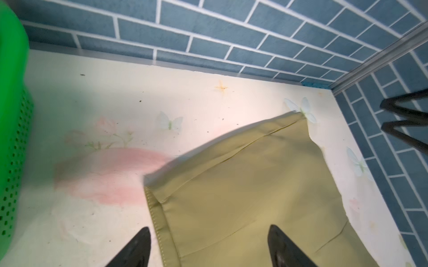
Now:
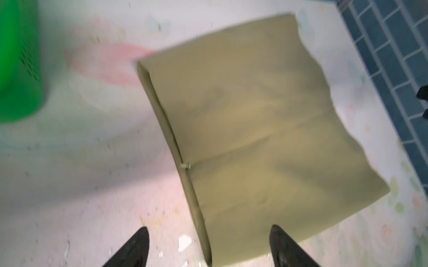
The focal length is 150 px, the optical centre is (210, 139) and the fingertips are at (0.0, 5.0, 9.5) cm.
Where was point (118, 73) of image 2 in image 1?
[117, 190]
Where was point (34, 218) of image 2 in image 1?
out of view
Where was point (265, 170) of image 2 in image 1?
out of view
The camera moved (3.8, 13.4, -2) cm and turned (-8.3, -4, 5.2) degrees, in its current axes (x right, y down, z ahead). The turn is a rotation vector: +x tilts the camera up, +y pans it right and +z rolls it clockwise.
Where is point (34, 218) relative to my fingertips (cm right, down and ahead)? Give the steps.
Match in image 1: out of view, so can't triangulate
Depth by eye ≈ 16.7 cm
Right of the camera ≈ -19.7 cm
Down from the camera ≈ 8.2 cm
Offset = (right, down, depth) - fingertips = (-19.7, 8.2, 16.7) - (0.0, 5.0, 9.5) = (-19.7, 3.2, 7.2) cm
Between the fingers? no
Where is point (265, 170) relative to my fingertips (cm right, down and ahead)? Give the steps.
Match in image 1: out of view, so can't triangulate
Depth by eye ≈ 25.8 cm
Right of the camera ≈ 9.5 cm
Down from the camera ≈ 4.9 cm
Offset = (right, down, depth) - fingertips = (9.5, 4.9, 25.8) - (0.0, 5.0, 9.5) = (9.5, -0.1, 16.3) cm
Between the fingers? no
